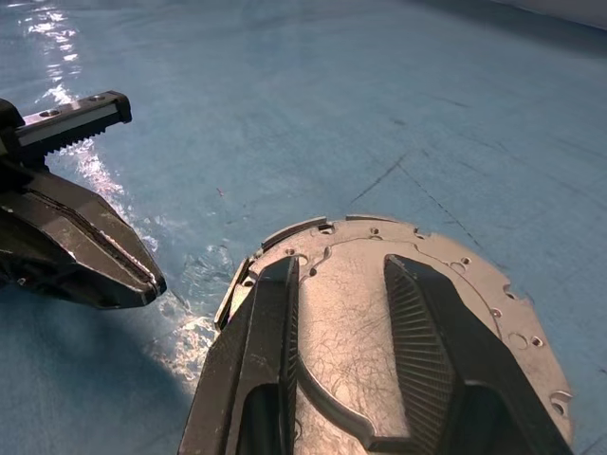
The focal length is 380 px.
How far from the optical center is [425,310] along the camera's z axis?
2.98 inches

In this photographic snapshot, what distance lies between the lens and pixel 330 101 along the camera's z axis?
0.301 meters

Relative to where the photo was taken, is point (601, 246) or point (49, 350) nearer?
point (49, 350)

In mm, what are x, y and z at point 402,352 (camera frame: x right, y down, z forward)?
(24, 29, 86)

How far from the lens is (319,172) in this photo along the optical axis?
230 millimetres

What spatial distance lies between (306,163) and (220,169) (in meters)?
0.054

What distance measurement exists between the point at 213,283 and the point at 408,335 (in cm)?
10.4

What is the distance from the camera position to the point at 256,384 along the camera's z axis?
6.0 centimetres

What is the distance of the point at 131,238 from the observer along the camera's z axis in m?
0.110

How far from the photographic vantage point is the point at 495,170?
23.4 cm

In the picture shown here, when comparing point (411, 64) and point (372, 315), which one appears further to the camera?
point (411, 64)

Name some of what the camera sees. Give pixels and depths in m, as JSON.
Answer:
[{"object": "lid", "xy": [380, 312], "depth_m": 0.099}]

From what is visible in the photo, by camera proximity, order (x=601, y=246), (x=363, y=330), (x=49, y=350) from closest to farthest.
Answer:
1. (x=363, y=330)
2. (x=49, y=350)
3. (x=601, y=246)

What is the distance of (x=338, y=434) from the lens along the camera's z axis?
8.1 cm

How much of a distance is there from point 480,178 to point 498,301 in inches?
5.58

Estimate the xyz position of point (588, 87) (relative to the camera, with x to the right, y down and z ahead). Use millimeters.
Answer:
(258, -124, 327)

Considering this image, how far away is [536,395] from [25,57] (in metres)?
0.496

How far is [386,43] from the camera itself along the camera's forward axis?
41.0cm
